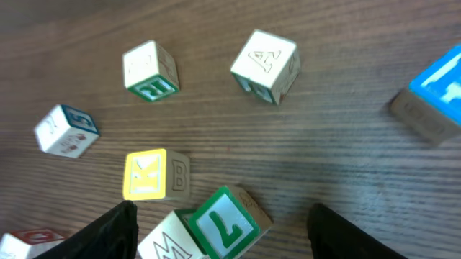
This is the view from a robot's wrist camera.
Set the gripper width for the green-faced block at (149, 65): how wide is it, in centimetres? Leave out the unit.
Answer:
4.3
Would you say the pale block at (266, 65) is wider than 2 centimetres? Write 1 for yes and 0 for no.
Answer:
1
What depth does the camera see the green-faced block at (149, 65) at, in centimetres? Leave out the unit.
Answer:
16.8
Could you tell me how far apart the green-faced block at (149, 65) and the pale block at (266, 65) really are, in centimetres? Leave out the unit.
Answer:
8.6
